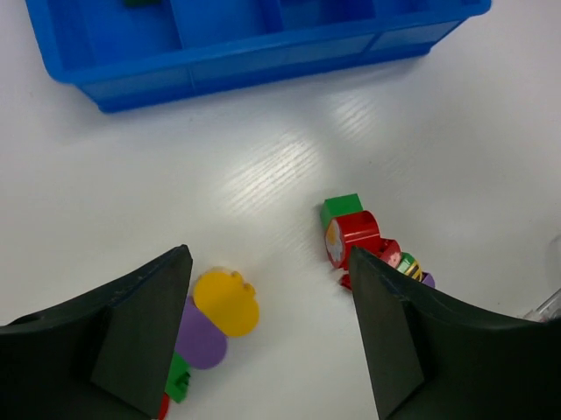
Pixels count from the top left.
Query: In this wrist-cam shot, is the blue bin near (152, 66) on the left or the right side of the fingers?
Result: left
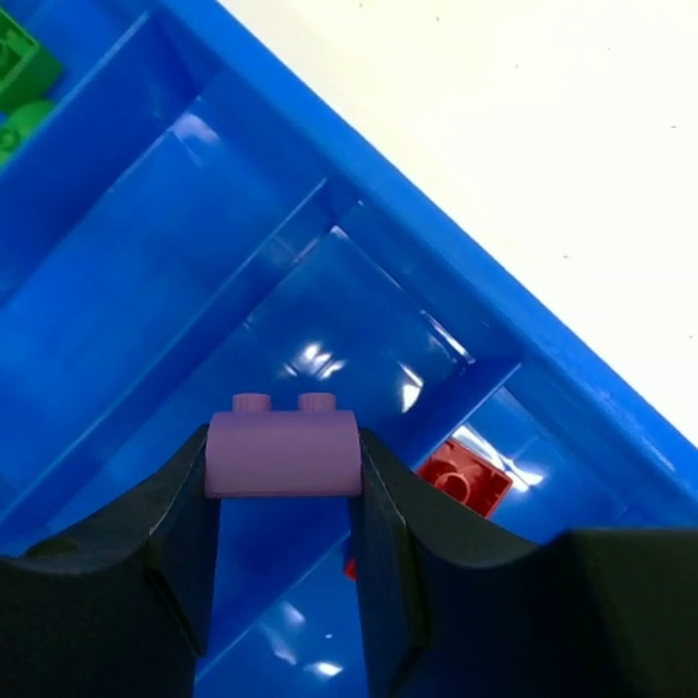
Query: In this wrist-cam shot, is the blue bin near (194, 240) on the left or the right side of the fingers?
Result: left
